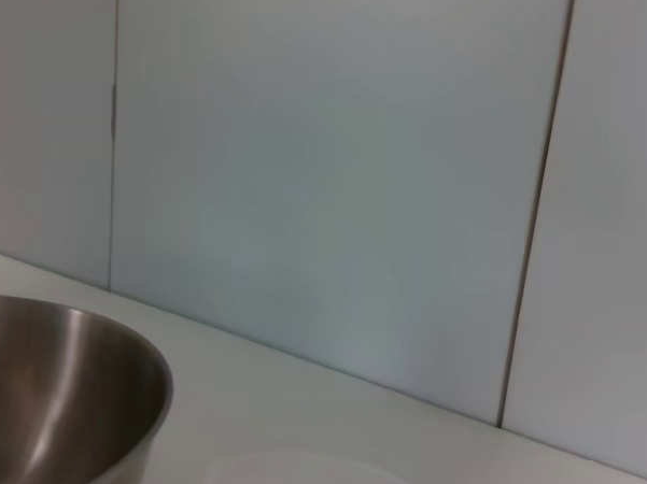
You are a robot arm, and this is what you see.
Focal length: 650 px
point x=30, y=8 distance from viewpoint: 651 mm
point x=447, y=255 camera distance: 460 mm
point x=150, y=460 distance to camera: 377 mm
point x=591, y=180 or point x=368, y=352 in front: point x=591, y=180
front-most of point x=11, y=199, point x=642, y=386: point x=642, y=386
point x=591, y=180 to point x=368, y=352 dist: 208 mm
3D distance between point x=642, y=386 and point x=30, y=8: 633 mm
